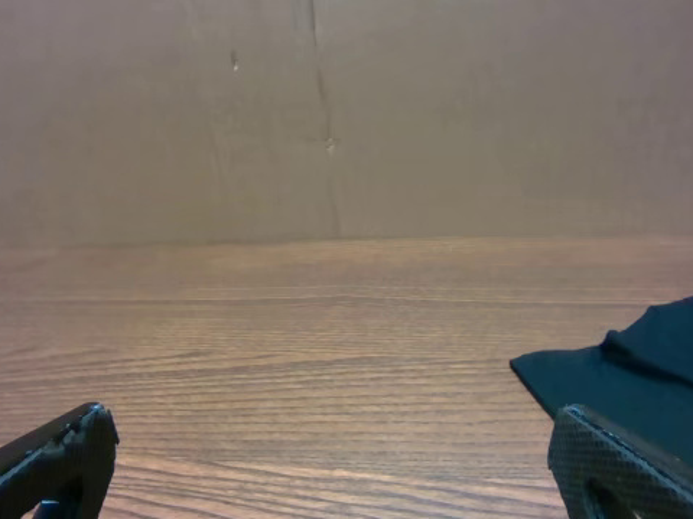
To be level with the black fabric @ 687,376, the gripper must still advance 20 cm.
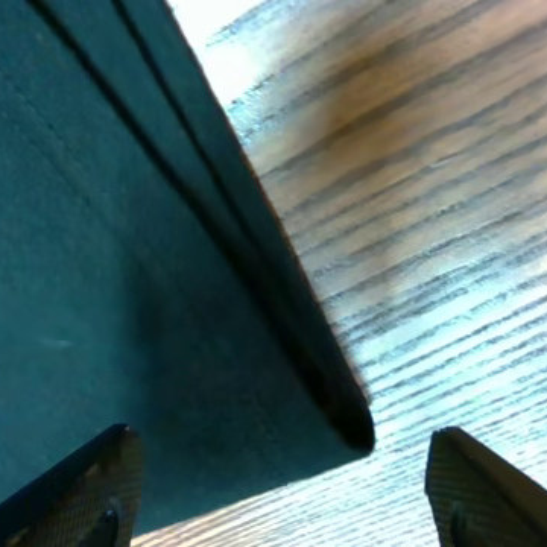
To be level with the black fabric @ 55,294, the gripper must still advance 3 cm.
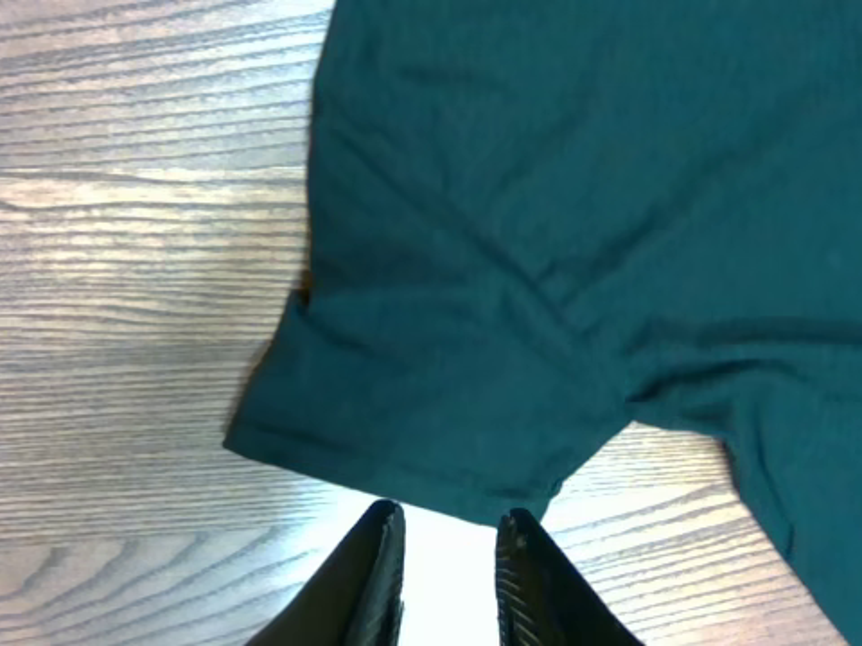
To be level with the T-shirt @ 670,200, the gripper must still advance 20 cm.
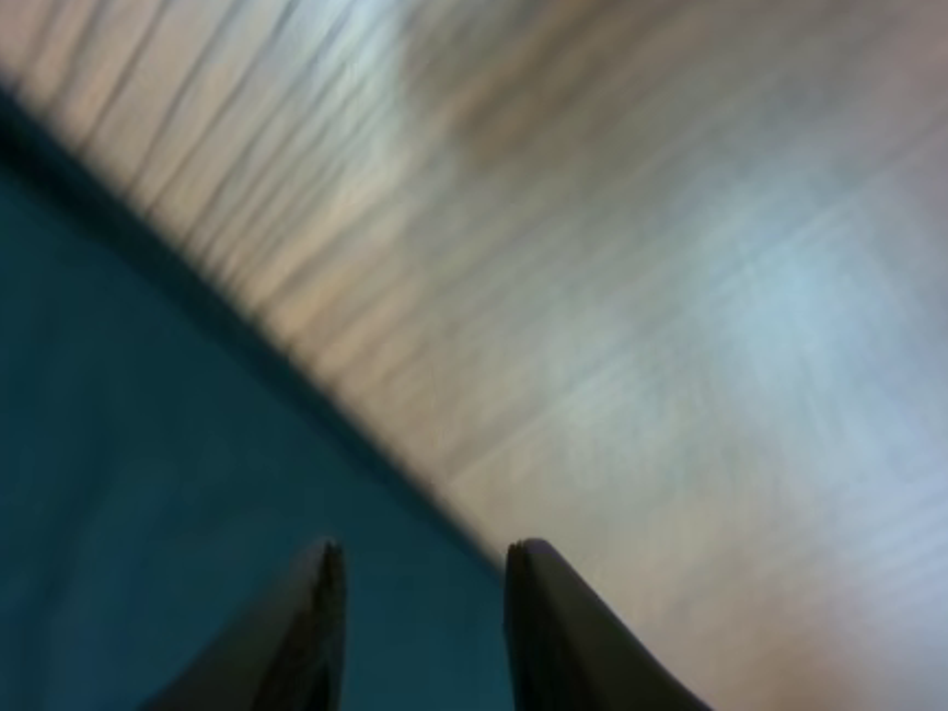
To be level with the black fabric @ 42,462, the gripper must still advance 11 cm.
